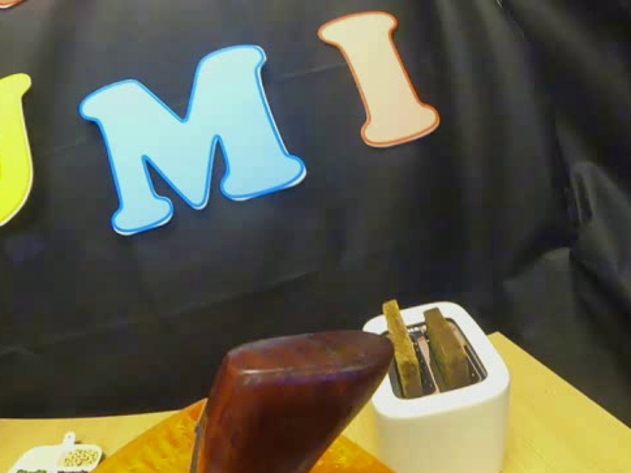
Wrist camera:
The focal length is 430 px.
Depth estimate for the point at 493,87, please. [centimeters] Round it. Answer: Around 72 centimeters.
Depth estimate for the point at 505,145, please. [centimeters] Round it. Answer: Around 73 centimeters.
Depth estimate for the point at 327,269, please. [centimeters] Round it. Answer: Around 71 centimeters.
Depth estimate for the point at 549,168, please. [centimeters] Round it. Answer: Around 72 centimeters.
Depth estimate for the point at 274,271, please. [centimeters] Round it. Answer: Around 70 centimeters.
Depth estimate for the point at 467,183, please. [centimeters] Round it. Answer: Around 75 centimeters.
